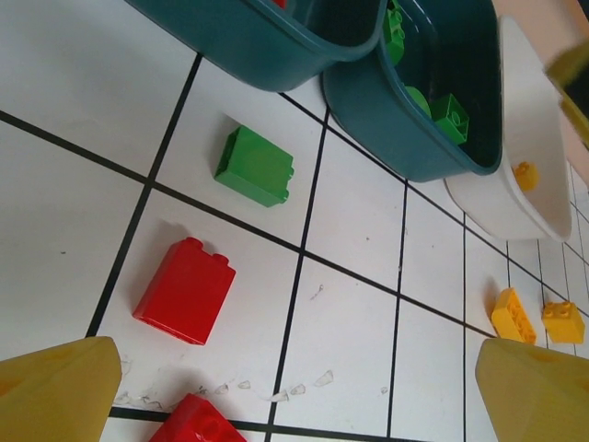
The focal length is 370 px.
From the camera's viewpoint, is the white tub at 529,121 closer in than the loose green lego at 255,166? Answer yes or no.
No.
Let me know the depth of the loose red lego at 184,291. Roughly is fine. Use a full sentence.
Seen from the camera, the loose red lego at 184,291 lies at a depth of 16 cm.
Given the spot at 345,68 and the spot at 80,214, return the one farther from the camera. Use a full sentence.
Ranking the spot at 345,68 and the spot at 80,214 by depth, the farther comes out as the spot at 345,68.
